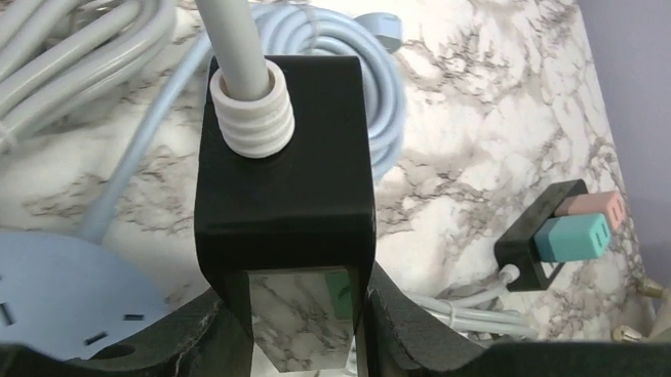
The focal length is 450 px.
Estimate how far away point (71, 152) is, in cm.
18.7
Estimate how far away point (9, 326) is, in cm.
14.0
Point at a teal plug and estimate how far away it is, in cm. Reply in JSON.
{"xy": [571, 239], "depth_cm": 34.7}
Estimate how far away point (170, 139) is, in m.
0.216
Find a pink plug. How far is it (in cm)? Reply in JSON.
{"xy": [602, 203], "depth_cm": 37.5}
